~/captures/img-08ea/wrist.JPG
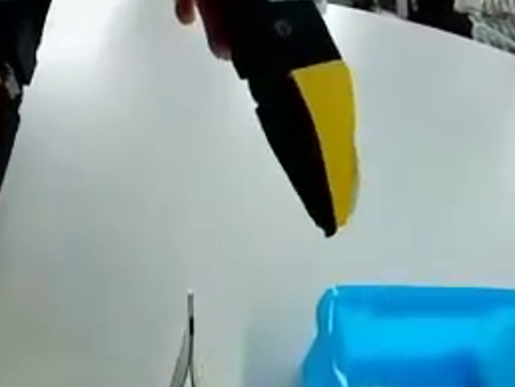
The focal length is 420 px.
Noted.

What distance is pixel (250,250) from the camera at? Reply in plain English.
Pixel (250,250) lies at roughly 0.244 m from the camera.
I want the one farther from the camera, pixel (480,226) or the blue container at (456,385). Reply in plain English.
Between pixel (480,226) and the blue container at (456,385), the greater distance from the camera belongs to pixel (480,226).
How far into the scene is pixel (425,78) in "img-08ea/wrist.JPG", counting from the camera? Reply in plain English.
The estimated depth of pixel (425,78) in "img-08ea/wrist.JPG" from the camera is 0.497 m.
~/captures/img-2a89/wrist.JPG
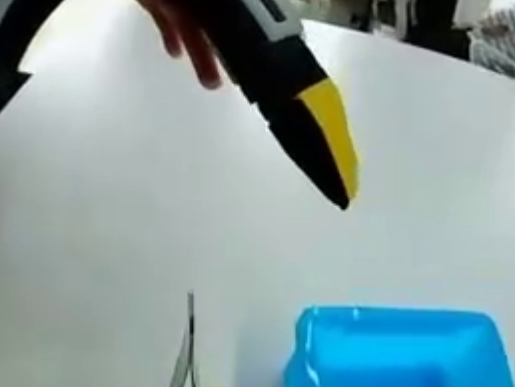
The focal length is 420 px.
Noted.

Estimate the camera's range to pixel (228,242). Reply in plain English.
The distance from the camera to pixel (228,242) is 0.286 m.
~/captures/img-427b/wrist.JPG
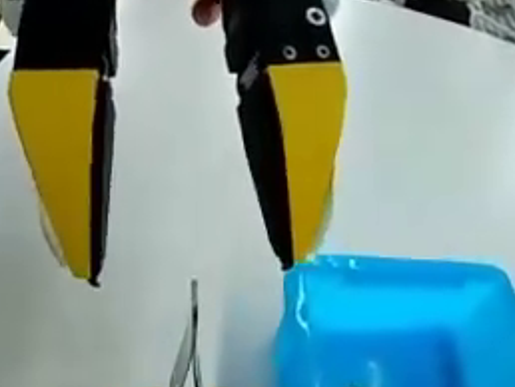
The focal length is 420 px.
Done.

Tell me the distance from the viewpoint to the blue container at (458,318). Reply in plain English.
From where the picture was taken, the blue container at (458,318) is about 0.207 m away.
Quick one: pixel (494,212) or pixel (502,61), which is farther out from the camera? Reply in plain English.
As for pixel (502,61) and pixel (494,212), the farther away is pixel (502,61).
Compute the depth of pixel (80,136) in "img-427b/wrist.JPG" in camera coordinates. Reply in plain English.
Measured from the camera, pixel (80,136) in "img-427b/wrist.JPG" is 0.084 m away.
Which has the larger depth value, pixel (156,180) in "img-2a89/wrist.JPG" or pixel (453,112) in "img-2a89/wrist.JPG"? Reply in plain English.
From the camera's viewpoint, the farther of pixel (156,180) in "img-2a89/wrist.JPG" and pixel (453,112) in "img-2a89/wrist.JPG" is pixel (453,112) in "img-2a89/wrist.JPG".
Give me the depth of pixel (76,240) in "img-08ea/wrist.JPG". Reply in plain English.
Relative to the camera, pixel (76,240) in "img-08ea/wrist.JPG" sits at a depth of 0.226 m.
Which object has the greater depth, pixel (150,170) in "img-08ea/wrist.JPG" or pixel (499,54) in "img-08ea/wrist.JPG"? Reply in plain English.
Between pixel (499,54) in "img-08ea/wrist.JPG" and pixel (150,170) in "img-08ea/wrist.JPG", the one that lies farther from the camera is pixel (499,54) in "img-08ea/wrist.JPG".
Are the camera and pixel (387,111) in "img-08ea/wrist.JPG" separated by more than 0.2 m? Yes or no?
Yes
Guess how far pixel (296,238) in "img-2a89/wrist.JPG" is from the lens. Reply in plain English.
Pixel (296,238) in "img-2a89/wrist.JPG" appears at a camera distance of 0.302 m.
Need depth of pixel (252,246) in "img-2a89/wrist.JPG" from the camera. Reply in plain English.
As far as I can tell, pixel (252,246) in "img-2a89/wrist.JPG" is 0.288 m from the camera.
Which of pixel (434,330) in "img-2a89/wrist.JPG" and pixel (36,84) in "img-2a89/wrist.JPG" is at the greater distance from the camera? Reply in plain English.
Of pixel (434,330) in "img-2a89/wrist.JPG" and pixel (36,84) in "img-2a89/wrist.JPG", the more remote from the camera is pixel (36,84) in "img-2a89/wrist.JPG".
